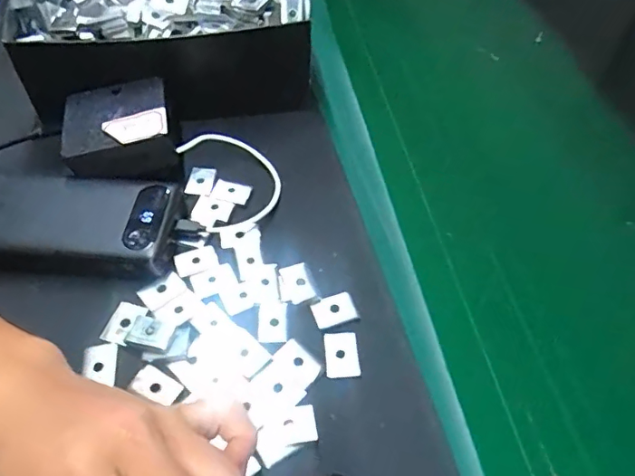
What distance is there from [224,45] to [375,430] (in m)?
0.323

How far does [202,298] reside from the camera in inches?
13.18

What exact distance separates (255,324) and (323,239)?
88mm

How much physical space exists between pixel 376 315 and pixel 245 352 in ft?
0.288

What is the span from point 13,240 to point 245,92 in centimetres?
23.1

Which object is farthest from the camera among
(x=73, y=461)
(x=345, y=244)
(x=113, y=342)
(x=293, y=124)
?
(x=293, y=124)

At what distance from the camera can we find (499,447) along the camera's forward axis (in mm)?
301

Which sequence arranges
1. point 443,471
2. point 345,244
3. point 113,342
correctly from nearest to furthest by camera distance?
1. point 443,471
2. point 113,342
3. point 345,244

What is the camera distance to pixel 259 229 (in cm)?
37.8

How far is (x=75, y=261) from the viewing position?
0.340m

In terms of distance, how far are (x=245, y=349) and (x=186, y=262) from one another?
80 millimetres

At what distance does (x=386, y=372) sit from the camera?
31.1cm

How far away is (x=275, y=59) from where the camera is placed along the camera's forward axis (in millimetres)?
432

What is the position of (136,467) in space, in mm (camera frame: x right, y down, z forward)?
(-66, 84, 184)

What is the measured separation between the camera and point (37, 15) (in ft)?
1.373

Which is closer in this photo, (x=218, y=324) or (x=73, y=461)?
(x=73, y=461)

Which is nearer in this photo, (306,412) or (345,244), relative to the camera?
(306,412)

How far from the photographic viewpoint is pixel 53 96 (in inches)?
15.55

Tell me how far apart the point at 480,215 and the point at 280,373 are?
810mm

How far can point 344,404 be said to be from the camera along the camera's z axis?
0.299m

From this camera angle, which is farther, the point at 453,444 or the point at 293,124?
the point at 293,124

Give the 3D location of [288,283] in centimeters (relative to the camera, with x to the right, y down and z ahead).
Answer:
(-2.0, 3.1, 34.2)

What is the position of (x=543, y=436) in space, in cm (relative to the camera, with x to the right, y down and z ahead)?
(13.6, 11.9, 30.7)
